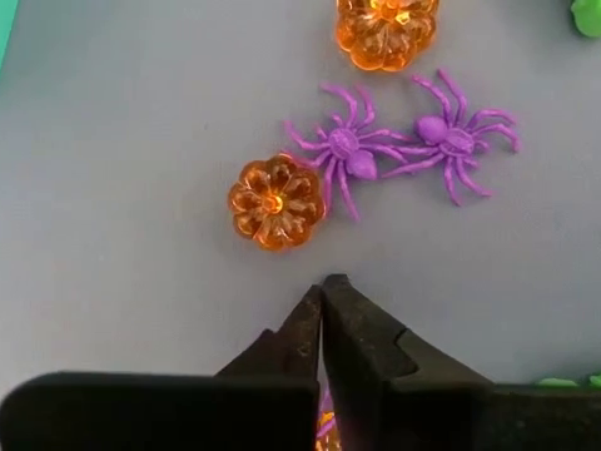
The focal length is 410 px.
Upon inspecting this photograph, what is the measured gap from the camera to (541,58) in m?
0.089

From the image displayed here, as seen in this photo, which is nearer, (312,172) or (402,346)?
(402,346)

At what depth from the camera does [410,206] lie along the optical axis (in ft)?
0.313

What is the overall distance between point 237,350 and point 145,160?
0.170 ft

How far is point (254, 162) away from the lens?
0.094m

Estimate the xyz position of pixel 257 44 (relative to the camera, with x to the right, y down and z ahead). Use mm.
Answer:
(-10, -41, 91)

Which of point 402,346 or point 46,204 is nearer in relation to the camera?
point 402,346

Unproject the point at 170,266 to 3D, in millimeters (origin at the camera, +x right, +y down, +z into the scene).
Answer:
(-32, 10, 99)

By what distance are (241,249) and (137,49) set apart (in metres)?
0.053

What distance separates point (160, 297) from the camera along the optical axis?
0.101 meters

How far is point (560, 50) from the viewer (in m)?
0.090

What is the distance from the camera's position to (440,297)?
99 mm

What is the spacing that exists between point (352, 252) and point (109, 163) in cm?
6.3

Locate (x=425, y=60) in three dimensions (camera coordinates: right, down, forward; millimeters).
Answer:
(26, -35, 89)

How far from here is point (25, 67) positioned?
9.3 centimetres

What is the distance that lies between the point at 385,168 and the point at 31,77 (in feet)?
0.285

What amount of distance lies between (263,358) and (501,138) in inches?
2.73

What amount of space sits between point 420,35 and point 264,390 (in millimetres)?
79

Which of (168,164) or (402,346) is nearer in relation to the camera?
(402,346)

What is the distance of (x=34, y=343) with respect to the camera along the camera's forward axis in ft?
0.341

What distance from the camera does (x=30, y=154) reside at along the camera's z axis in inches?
3.79
